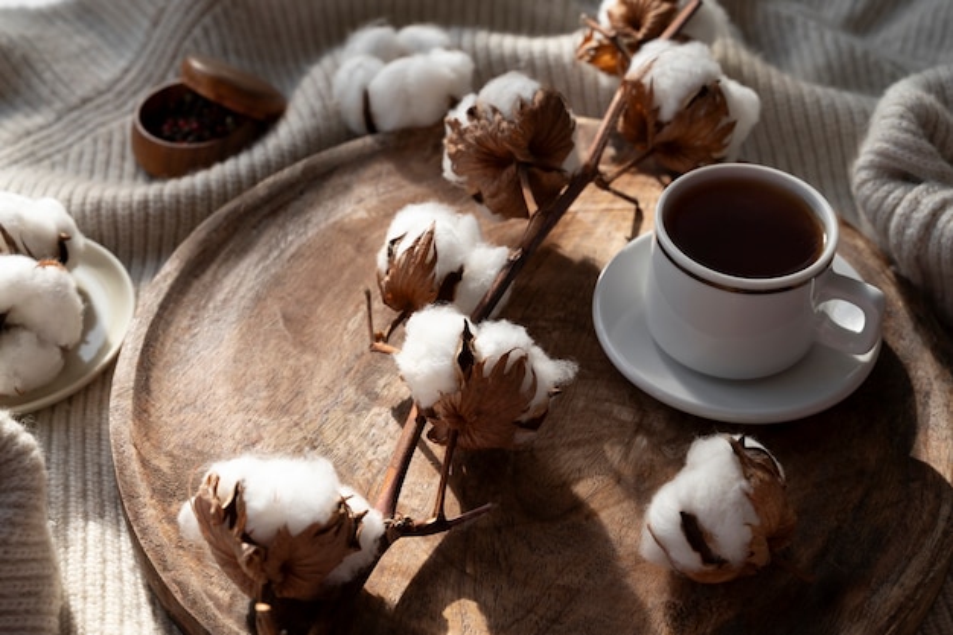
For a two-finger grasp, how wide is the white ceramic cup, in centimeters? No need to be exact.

9 cm wide.

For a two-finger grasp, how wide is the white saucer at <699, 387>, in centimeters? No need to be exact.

12 cm wide.

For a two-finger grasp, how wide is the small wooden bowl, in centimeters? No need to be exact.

6 cm wide.

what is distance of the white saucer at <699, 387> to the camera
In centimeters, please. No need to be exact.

It's 79 cm away.

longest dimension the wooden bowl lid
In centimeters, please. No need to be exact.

It comes to about 6 cm.

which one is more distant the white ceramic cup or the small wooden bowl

Looks like the small wooden bowl.

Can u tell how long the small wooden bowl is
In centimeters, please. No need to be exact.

Maybe 9 cm.

